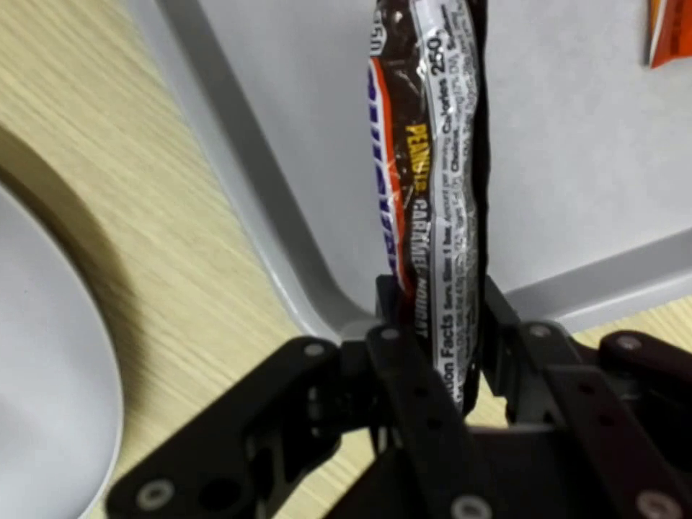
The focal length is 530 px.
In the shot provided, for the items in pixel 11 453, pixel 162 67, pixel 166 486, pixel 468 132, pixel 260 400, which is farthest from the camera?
pixel 11 453

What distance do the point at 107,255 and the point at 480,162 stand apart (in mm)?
169

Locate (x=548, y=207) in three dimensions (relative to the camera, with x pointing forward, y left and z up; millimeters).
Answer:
(215, -83, 21)

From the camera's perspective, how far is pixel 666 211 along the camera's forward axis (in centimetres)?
21.4

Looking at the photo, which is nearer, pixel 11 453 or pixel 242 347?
pixel 242 347

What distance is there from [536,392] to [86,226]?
0.637ft

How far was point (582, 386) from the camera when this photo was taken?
0.320ft

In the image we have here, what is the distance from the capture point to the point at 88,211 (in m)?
0.222

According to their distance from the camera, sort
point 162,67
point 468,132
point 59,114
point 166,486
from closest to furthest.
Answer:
point 166,486 < point 468,132 < point 162,67 < point 59,114

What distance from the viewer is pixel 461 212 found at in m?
0.133

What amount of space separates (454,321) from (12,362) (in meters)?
0.216

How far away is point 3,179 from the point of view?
21.7 centimetres

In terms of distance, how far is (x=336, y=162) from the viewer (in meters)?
0.209

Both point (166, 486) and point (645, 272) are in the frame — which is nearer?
point (166, 486)

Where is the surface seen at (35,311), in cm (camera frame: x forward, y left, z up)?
(23.6, 14.0, -2.3)

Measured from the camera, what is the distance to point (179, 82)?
18.3 cm

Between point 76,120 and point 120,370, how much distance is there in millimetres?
118

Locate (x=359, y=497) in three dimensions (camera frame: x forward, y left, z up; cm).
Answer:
(8.1, -0.2, -3.6)

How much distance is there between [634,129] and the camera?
20.2 centimetres

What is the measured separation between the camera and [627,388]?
0.117 m

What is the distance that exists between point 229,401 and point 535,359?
2.52 inches

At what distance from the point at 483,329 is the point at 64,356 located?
196mm
